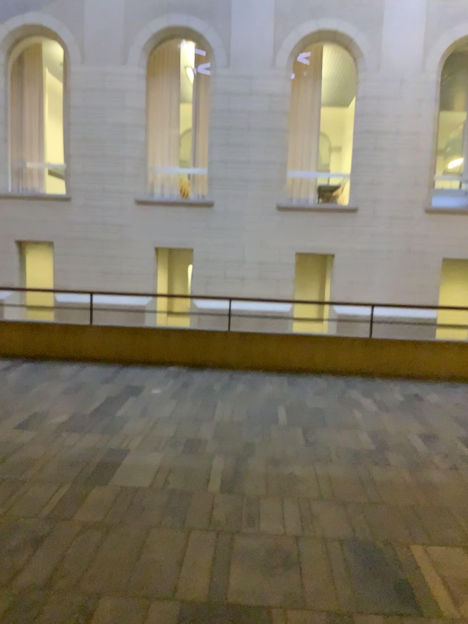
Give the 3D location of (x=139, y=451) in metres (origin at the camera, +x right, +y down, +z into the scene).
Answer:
(-0.70, 1.08, 3.87)

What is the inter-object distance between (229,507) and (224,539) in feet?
1.12

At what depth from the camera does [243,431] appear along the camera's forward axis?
4379 mm

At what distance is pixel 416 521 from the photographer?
303 centimetres

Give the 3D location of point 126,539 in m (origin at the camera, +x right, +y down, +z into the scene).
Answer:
(-0.56, 1.22, 2.72)

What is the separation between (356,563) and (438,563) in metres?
0.43

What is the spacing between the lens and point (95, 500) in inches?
122

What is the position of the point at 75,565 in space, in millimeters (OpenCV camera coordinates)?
(-751, 1241, 2488)

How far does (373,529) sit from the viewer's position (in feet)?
9.58

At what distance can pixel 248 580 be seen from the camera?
95.5 inches

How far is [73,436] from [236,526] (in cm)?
176

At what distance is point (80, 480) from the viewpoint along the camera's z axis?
3346 mm

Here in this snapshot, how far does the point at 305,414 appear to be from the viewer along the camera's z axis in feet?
16.0

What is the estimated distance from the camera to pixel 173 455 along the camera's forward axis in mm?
3807

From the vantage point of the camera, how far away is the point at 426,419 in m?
4.82
